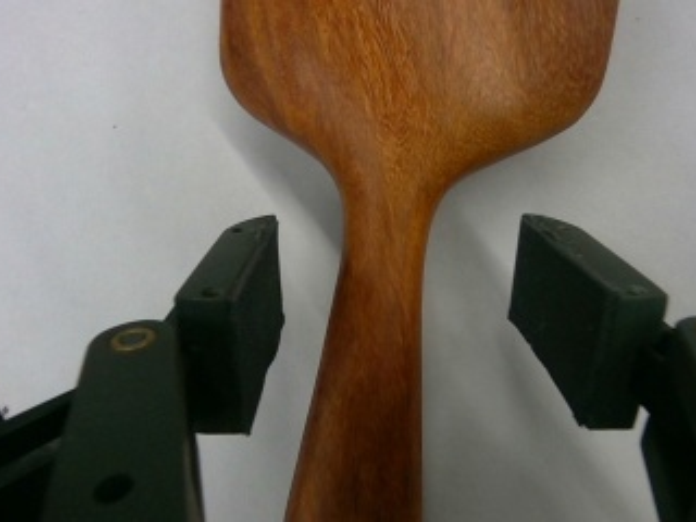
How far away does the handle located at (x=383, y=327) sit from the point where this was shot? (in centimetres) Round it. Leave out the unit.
8
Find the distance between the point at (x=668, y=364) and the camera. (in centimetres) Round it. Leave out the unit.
7
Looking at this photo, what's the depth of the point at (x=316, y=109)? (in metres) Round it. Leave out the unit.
0.08
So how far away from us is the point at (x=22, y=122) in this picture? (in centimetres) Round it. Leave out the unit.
14
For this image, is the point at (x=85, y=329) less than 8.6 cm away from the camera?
No
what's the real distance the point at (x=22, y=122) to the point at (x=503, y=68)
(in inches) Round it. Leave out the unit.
5
